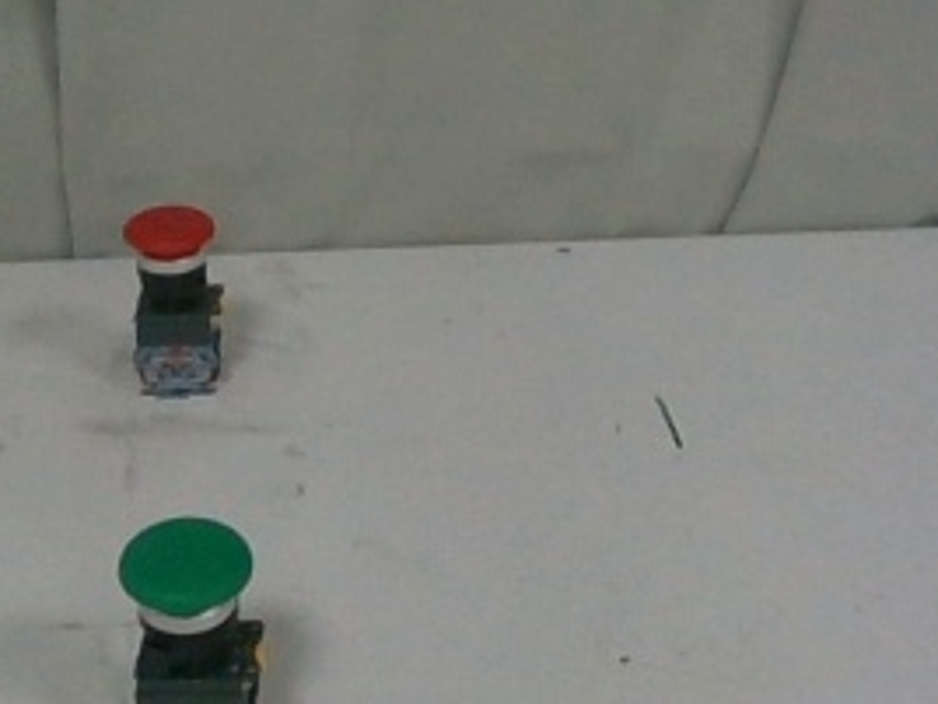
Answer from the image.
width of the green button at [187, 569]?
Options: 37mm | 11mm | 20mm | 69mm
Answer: 37mm
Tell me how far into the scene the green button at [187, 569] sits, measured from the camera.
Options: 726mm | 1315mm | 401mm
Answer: 401mm
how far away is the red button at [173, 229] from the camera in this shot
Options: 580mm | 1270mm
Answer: 580mm
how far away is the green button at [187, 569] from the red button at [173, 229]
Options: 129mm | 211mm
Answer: 211mm
